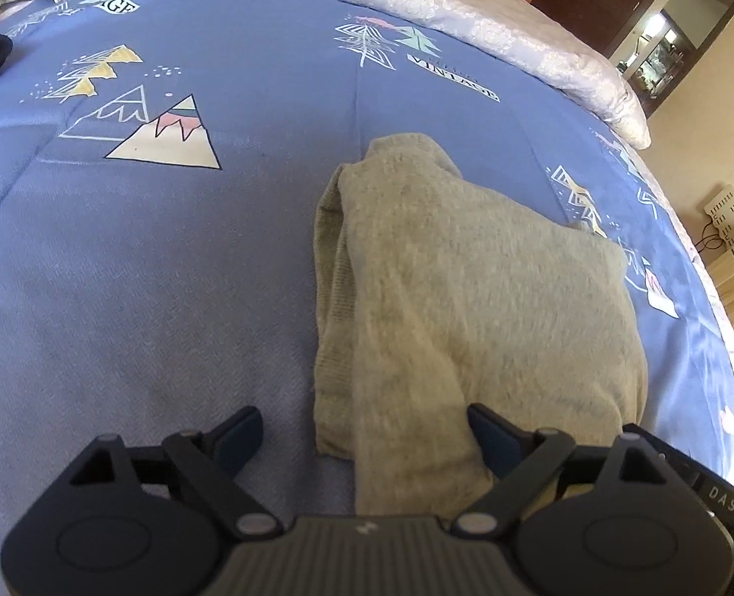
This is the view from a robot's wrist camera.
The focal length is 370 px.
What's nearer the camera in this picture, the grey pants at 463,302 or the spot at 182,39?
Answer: grey pants at 463,302
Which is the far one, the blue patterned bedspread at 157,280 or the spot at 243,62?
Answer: spot at 243,62
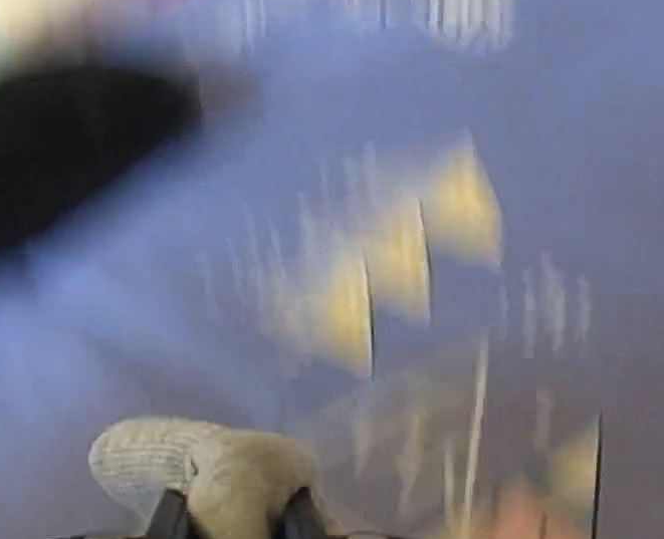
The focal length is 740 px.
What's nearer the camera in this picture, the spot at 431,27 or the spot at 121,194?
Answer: spot at 121,194
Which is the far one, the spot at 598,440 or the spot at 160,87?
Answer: spot at 160,87
